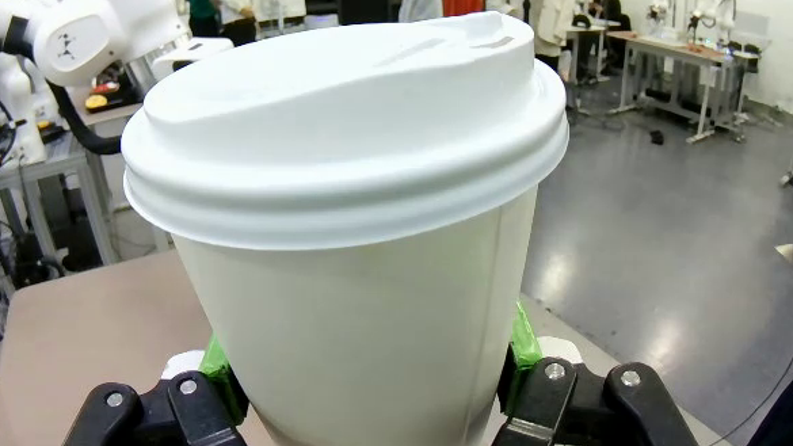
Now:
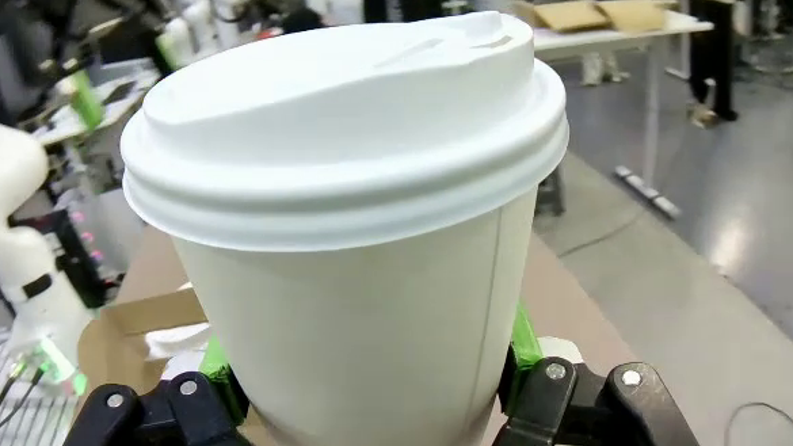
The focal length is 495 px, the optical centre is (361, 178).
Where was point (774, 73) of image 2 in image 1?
[598, 115]
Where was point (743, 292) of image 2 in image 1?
[566, 322]
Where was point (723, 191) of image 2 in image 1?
[545, 232]
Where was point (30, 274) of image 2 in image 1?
out of view
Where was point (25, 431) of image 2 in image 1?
out of view
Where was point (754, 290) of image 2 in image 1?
[580, 322]
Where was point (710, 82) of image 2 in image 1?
hidden
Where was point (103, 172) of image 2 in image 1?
out of view
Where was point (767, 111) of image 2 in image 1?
[590, 153]
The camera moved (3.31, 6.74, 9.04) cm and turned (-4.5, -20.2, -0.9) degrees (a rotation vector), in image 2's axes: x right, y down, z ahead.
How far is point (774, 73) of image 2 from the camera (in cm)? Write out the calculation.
Same point in image 1: (598, 115)
Lens distortion: too large to triangulate
Depth by eye: about 327.5 cm
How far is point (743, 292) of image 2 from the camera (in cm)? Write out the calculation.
Same point in image 1: (566, 322)
Lens distortion: too large to triangulate
Depth by eye: about 147.4 cm
